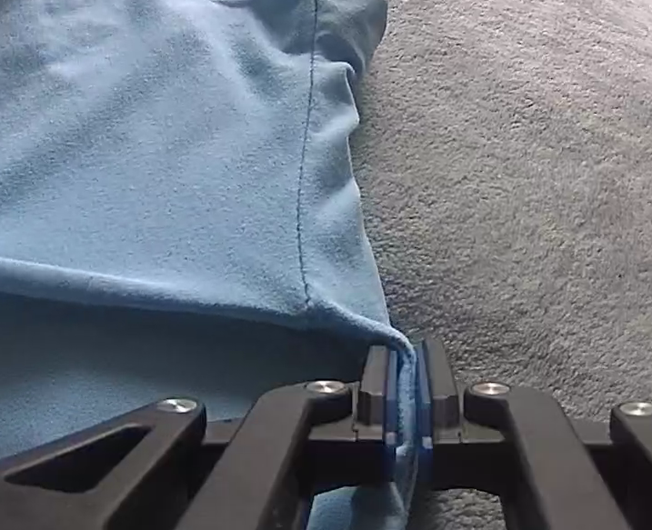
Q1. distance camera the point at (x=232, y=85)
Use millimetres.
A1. 213 millimetres.

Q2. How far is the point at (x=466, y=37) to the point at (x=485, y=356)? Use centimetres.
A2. 18.6 centimetres.

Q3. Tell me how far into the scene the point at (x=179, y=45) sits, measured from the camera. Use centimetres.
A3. 22.1 centimetres.

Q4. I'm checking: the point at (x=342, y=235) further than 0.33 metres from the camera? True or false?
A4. False.

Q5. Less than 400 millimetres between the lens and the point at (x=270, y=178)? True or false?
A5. True.

